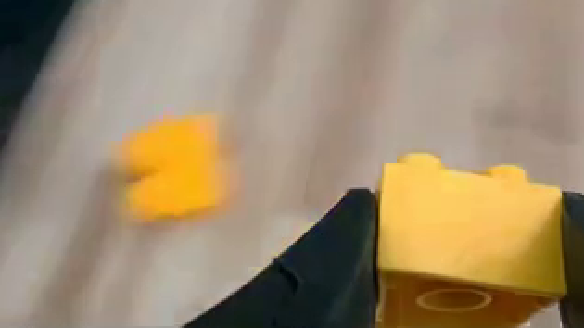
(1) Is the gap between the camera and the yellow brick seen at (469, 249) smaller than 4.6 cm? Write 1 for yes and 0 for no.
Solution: 0
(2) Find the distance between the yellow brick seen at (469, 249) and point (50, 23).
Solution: Around 43.8 cm.
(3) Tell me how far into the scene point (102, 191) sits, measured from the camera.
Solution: Roughly 43.3 cm.
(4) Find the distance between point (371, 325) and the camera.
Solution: Somewhere near 9.1 cm.
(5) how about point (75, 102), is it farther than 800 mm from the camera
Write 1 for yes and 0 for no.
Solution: 0
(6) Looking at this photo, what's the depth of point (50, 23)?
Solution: The depth is 46.4 cm.
